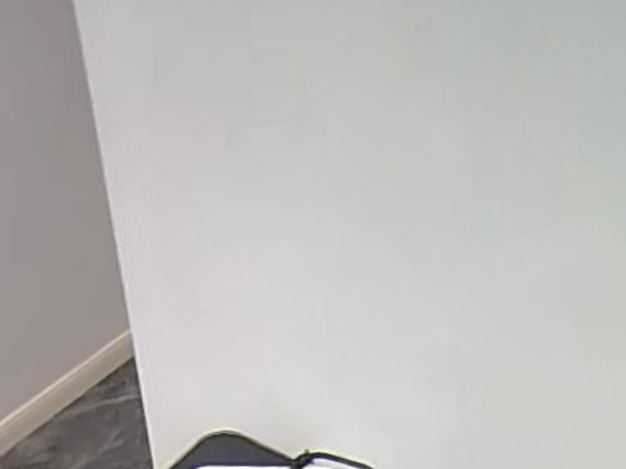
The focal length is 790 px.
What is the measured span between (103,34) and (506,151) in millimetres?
456

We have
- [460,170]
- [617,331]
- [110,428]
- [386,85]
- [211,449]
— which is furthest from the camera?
[110,428]

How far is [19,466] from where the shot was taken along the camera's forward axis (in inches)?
74.81

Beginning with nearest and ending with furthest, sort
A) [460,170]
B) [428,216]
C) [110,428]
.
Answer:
[460,170] < [428,216] < [110,428]

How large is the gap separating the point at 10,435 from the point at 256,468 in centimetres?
137.7

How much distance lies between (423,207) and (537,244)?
2.99 inches

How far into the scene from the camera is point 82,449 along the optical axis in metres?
1.894

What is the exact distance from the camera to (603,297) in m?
0.470

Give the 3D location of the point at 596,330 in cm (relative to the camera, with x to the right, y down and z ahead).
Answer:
(18.0, 6.1, 50.7)

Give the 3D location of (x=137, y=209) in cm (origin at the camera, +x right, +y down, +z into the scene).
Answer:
(-19.2, -2.7, 86.6)

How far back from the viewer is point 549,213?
384 mm

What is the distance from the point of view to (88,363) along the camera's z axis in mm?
1855

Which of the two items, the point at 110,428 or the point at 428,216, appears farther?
the point at 110,428

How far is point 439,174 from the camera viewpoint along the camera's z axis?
1.122 ft

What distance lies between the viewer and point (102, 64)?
706 mm

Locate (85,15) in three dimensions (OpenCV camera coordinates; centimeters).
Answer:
(-20.7, -19.9, 72.3)

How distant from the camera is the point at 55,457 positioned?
1914 millimetres

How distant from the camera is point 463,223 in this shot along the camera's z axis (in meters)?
0.402

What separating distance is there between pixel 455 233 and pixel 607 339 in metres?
0.163

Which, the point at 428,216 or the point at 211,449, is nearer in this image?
the point at 428,216

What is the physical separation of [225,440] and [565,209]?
535mm

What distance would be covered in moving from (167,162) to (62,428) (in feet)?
4.721
